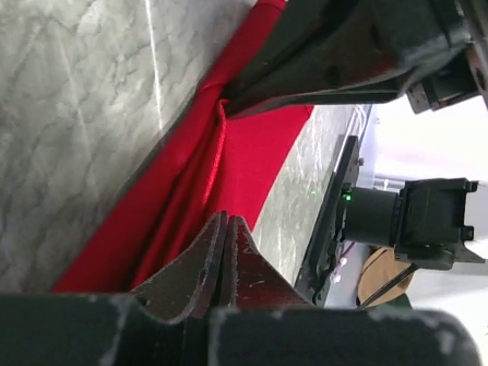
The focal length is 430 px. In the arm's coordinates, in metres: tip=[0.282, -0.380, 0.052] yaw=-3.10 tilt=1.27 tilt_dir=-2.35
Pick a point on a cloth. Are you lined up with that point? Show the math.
Cloth: pixel (218, 164)
Spot straight below the gripper: (160, 214)
Gap right in the image: about 0.036 m
Gap up in the image: about 0.016 m
Image right, in the arm's axes = (cos(yaw), sin(yaw)) = (cos(-3.10), sin(-3.10)) = (-0.999, -0.042)
Image up, in the arm's axes = (-sin(yaw), cos(yaw)) = (0.042, -0.999)
Move = gap right * image right + gap up * image up = 0.036 * (-0.999, -0.042) + 0.016 * (0.042, -0.999) = (-0.035, -0.017) m
Target = tip + move = (0.282, -0.380) + (-0.035, -0.017) = (0.247, -0.397) m
Distance to move = sqrt((-0.035)^2 + (-0.017)^2) = 0.039 m
Lined up (within 0.02 m)? 0.039 >= 0.02, so no
